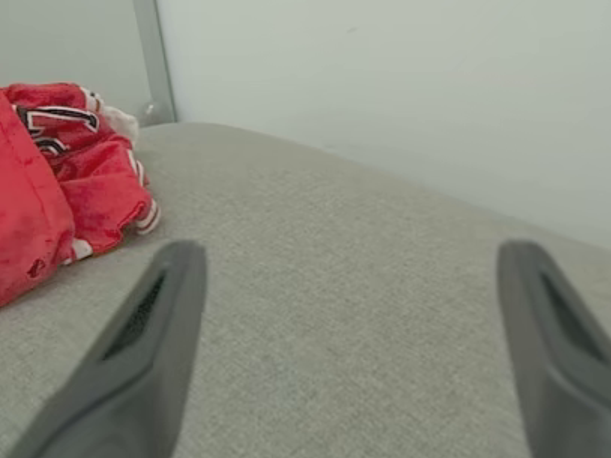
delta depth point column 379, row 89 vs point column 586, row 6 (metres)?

0.186 metres.

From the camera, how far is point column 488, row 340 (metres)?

0.350 metres.

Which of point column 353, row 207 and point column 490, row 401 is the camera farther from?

Point column 353, row 207.

